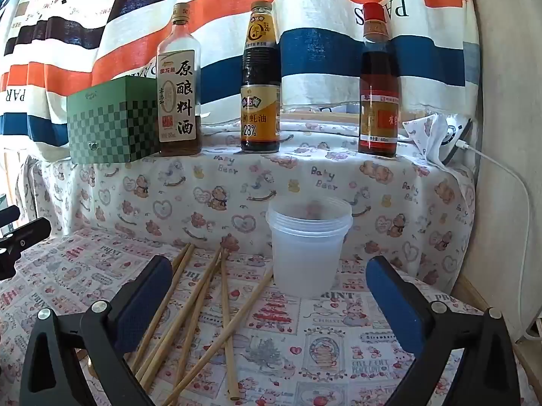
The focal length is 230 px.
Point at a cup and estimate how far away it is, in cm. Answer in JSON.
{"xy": [308, 226], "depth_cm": 21.9}
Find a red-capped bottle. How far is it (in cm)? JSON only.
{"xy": [380, 96], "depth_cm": 29.0}
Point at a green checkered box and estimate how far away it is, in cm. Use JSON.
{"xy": [113, 118], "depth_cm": 28.3}
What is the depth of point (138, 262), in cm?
30.0
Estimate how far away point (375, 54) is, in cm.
28.2
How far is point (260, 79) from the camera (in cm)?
30.4
